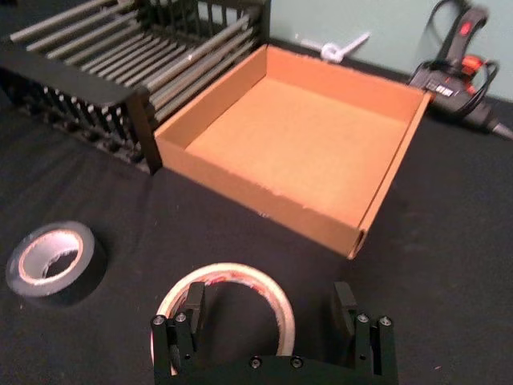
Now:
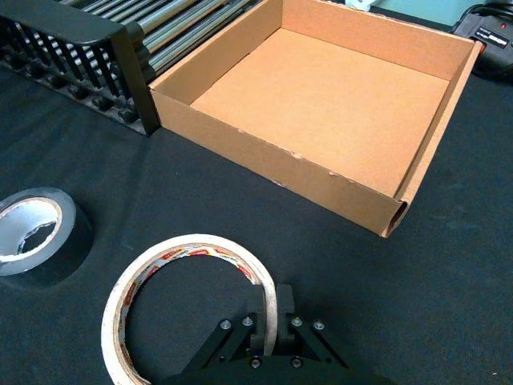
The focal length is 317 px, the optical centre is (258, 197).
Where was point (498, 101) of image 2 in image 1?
[447, 141]
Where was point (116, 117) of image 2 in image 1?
[124, 158]
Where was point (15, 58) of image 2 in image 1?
[34, 107]
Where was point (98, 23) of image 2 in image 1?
[115, 89]
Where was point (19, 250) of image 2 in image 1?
[44, 275]
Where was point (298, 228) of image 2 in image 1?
[280, 252]
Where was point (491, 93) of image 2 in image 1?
[442, 134]
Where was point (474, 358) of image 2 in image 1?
[421, 355]
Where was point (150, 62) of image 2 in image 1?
[155, 115]
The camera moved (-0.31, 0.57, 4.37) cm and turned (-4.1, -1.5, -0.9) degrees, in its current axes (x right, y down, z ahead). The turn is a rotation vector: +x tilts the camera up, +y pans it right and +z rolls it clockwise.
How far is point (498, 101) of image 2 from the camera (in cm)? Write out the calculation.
Match in image 1: (447, 141)
Lens distortion: small
With the camera's turn undone = (447, 141) rotated by (4.1, 1.5, 0.9) degrees = (463, 119)
Shift in x = 463 - 498 = -35 px
Pixels from centre = 463 - 258 = 205 px
Depth = (focal length * move right - pixels from centre * move ahead) / shift = (317 * (-0.31) - 205 * 4.37) / (-35) = (-98.27 - 895.85) / (-35) = -994.12 / (-35) = 28.4 cm
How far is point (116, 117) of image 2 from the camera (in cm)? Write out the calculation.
Match in image 1: (124, 158)
Lens distortion: small
With the camera's turn undone = (124, 158) rotated by (4.1, 1.5, 0.9) degrees = (133, 133)
Shift in x = 133 - 116 = 17 px
Pixels from centre = 133 - 258 = -125 px
Depth = (focal length * move right - pixels from centre * move ahead) / shift = (317 * (-0.31) - (-125) * 4.37) / 17 = (-98.27 - (-546.25)) / 17 = 447.98 / 17 = 26.4 cm
